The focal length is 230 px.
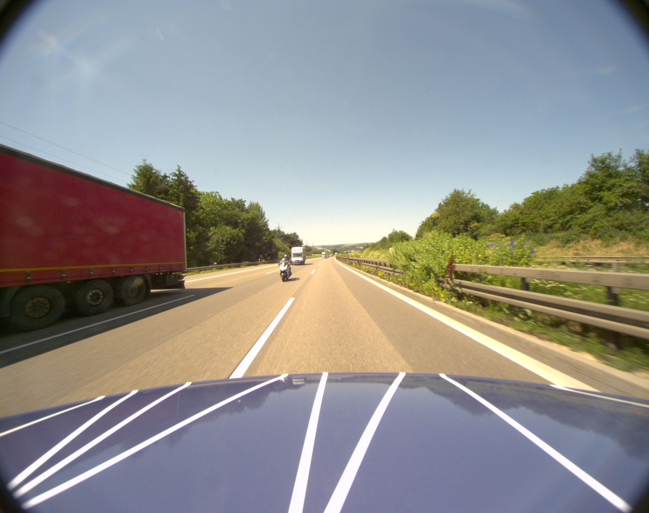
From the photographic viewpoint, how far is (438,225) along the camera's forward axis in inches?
2313

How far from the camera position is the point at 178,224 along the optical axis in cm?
1037

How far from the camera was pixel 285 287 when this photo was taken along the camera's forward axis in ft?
40.2

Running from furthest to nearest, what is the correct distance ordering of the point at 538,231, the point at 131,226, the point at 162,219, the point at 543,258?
1. the point at 538,231
2. the point at 162,219
3. the point at 131,226
4. the point at 543,258

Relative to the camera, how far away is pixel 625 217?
72.2ft

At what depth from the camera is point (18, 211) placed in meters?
4.92

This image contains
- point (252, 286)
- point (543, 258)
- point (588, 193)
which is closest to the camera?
point (543, 258)

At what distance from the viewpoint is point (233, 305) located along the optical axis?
7996 millimetres

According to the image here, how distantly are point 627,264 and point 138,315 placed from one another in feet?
38.1

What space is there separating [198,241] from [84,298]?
28.7 m

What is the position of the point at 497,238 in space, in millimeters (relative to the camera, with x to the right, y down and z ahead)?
(4932, -599, 6563)

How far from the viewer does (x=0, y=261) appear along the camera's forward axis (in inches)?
182

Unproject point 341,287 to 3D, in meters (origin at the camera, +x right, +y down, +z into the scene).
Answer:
(0.82, 1.47, 11.95)

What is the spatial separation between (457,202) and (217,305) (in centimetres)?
6433

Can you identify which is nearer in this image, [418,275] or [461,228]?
[418,275]

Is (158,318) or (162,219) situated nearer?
(158,318)

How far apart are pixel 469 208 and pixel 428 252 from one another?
6021 centimetres

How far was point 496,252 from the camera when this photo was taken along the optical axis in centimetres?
647

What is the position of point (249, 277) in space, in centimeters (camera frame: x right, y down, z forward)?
(-641, 154, 1910)

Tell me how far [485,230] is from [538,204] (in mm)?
11029

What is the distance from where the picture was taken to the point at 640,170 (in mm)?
23658

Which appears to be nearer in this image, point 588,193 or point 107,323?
point 107,323

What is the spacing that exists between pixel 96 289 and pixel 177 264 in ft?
11.9
